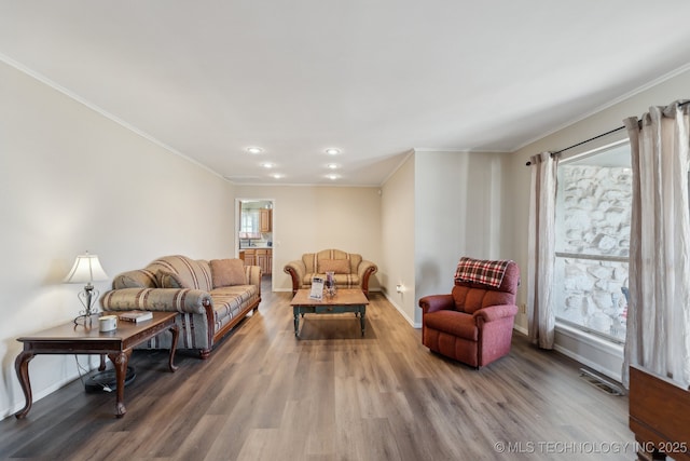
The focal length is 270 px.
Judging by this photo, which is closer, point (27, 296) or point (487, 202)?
point (27, 296)

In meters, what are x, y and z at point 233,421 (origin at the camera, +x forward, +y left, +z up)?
(1.93, 0.80, -1.36)

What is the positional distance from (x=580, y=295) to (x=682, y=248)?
1.41 meters

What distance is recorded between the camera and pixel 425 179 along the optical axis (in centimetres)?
389

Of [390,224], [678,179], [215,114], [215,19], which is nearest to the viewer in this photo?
[215,19]

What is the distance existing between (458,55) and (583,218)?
2569 mm

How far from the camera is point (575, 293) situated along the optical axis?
3.19m

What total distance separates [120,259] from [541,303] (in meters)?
4.83

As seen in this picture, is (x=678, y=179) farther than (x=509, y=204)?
No

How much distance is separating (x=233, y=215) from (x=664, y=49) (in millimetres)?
6553

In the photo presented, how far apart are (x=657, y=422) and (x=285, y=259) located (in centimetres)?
592

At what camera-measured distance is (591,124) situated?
2770 millimetres

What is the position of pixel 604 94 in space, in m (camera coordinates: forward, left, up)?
(2.41, -2.31, 1.21)

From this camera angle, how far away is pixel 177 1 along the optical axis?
142 centimetres

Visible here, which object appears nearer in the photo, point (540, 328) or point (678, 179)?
point (678, 179)

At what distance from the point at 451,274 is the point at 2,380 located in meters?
4.45

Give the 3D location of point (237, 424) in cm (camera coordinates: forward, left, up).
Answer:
(190, 75, -136)

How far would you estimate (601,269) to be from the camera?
9.58 feet

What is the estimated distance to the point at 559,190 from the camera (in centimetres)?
333

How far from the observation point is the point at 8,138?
1958 mm

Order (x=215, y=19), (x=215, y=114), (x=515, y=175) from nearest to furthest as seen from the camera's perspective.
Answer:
(x=215, y=19) < (x=215, y=114) < (x=515, y=175)

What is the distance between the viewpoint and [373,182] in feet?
20.6

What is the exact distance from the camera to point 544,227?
314cm
